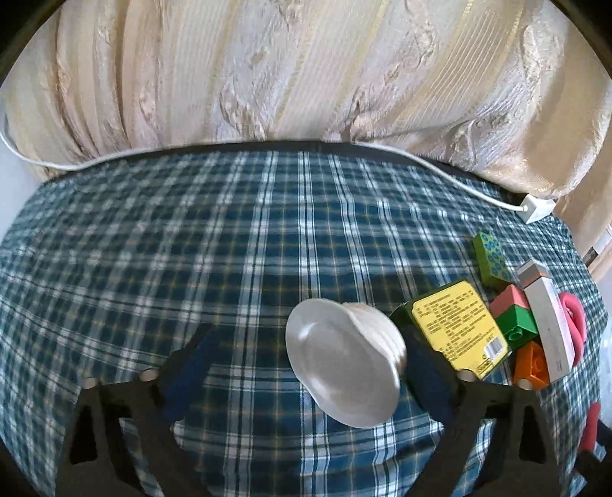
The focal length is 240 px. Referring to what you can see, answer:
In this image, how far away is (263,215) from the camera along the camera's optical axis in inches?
7.86

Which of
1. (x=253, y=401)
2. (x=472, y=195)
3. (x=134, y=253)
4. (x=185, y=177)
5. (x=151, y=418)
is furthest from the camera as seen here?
(x=472, y=195)

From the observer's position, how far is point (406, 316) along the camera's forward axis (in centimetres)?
11.6

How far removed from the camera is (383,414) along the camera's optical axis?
0.072 m

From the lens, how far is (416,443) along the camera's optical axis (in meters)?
0.087

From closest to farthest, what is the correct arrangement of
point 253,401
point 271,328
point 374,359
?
point 374,359, point 253,401, point 271,328

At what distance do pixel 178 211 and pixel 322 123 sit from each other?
21.6cm

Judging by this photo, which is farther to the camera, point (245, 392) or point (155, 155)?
point (155, 155)

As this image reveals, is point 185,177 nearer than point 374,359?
No

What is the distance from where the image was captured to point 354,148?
311 millimetres

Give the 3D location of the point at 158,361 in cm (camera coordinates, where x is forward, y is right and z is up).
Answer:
(10.9, -8.8, -6.6)

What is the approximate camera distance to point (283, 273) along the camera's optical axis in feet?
0.532

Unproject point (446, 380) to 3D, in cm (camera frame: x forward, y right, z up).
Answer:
(6.0, 4.8, -4.4)

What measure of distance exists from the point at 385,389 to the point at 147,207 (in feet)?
0.812

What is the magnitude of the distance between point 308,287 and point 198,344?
0.284 ft

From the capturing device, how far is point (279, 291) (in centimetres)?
15.2

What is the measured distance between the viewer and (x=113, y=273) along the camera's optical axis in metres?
0.143

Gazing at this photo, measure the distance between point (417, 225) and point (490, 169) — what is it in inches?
9.77

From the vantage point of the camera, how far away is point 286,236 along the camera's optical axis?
0.186m

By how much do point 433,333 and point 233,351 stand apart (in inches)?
4.36

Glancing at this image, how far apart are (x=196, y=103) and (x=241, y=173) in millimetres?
134

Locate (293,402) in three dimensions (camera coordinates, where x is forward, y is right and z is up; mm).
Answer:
(105, -7, -81)

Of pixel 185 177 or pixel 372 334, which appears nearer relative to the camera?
pixel 372 334
